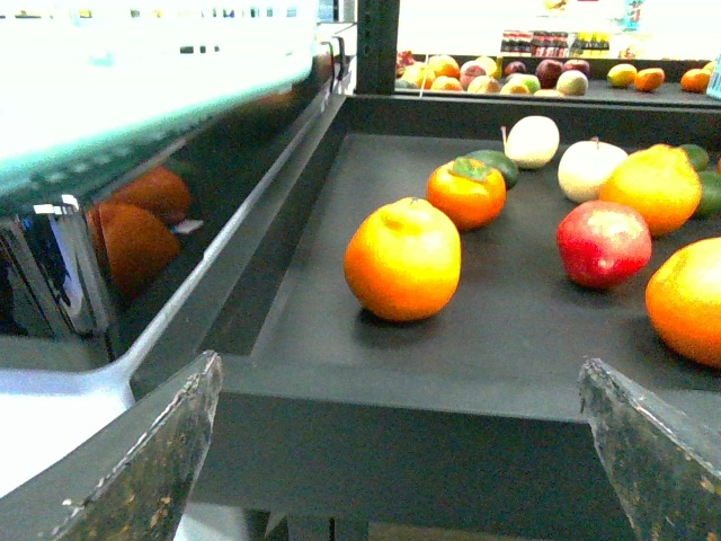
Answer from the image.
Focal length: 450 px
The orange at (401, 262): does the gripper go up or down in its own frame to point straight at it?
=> Down
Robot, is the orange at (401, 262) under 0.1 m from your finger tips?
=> Nope
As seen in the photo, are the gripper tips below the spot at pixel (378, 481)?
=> Nope
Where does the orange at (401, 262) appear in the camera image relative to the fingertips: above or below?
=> Above
